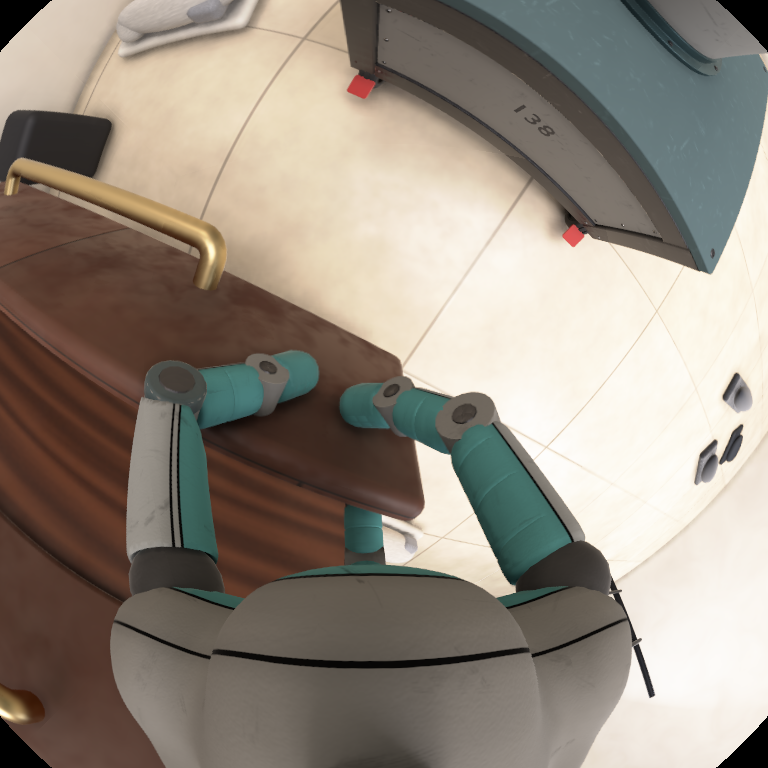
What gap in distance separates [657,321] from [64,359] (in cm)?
92.8

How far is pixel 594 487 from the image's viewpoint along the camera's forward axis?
82.6cm

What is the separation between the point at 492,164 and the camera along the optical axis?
0.381 meters

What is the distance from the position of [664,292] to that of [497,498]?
79.3cm

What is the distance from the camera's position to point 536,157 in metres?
0.282

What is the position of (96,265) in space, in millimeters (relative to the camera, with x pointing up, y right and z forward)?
(75, -182, 122)

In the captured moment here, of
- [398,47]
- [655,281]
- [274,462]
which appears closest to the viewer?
[274,462]

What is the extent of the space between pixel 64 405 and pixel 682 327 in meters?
1.121

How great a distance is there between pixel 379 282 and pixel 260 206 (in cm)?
23.7

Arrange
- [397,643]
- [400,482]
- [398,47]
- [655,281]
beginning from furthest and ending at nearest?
[655,281], [398,47], [400,482], [397,643]

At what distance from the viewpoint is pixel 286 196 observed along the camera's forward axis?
40.2 cm

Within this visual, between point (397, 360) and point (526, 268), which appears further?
point (526, 268)

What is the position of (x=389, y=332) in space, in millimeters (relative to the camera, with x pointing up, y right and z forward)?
(90, 10, 532)

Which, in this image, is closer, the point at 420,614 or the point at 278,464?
the point at 420,614

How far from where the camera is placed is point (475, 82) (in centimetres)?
19.4

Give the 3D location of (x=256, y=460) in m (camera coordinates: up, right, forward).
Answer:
(-0.030, -0.051, 0.112)

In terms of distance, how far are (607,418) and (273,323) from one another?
0.834 metres

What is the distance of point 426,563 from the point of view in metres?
0.995

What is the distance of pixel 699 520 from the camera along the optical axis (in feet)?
4.073

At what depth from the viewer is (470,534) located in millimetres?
896

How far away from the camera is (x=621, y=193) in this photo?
0.216 metres

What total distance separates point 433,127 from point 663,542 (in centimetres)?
278.2
